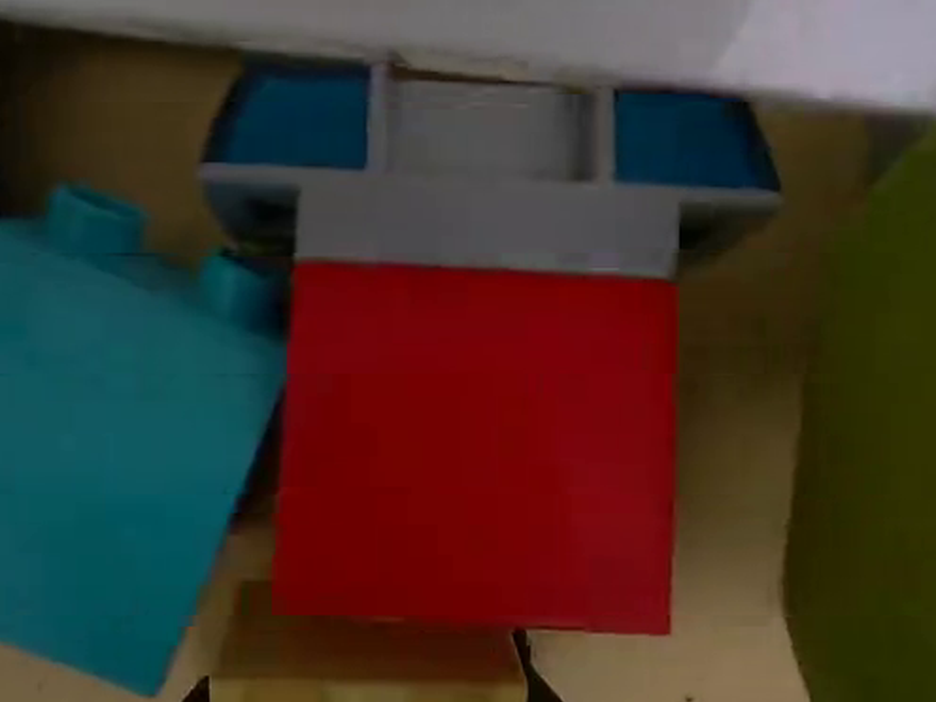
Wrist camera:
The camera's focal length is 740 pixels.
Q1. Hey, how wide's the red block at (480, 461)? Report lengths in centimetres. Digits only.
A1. 3.2

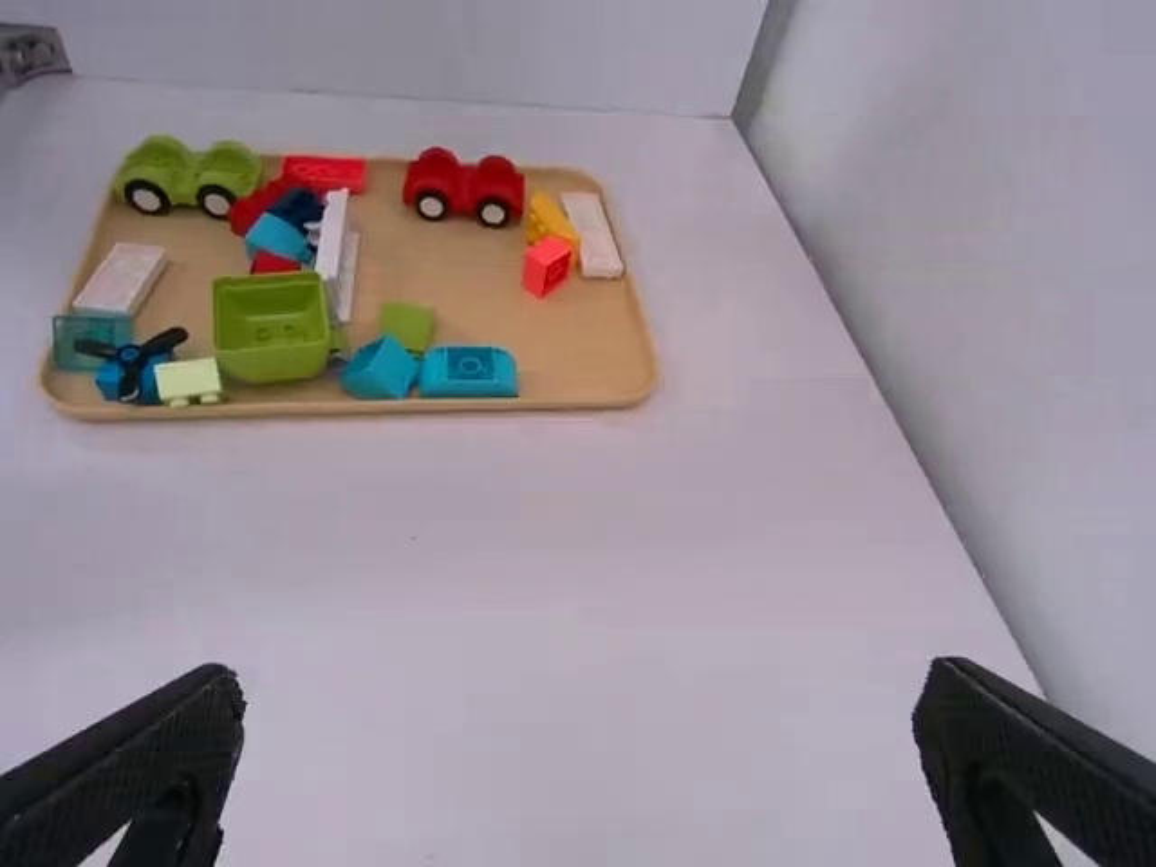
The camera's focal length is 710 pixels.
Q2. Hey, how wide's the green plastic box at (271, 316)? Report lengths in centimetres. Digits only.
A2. 6.7

